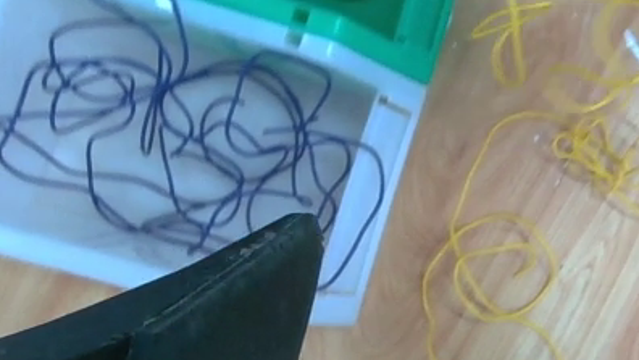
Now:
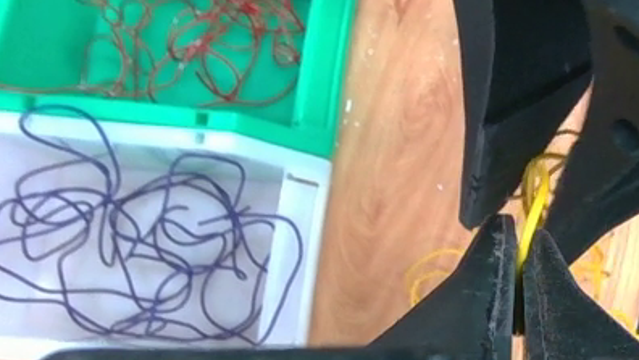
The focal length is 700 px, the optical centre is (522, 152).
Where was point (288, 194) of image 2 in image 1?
[376, 120]
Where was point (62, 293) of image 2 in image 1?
[87, 176]
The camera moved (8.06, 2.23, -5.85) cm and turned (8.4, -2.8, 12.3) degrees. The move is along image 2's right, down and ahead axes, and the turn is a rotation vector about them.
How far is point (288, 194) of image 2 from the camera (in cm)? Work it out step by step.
Same point in image 1: (376, 120)
Lens distortion: small
Without the rotation = (376, 120) rotated by (-8.4, 2.8, -12.3) degrees = (418, 250)
Disparity in x = 418 - 288 = 130 px
Pixels from centre = 418 - 522 = -104 px
Depth = (focal length × move right - pixels from centre × move ahead) / disparity = (700 × 8.06 - (-104) × (-5.85)) / 130 = (5642 - 608.4) / 130 = 5033.6 / 130 = 38.7 cm
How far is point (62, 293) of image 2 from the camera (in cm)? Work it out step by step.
Same point in image 1: (87, 176)
Lens distortion: too large to triangulate
Estimated depth ≈ 39.0 cm
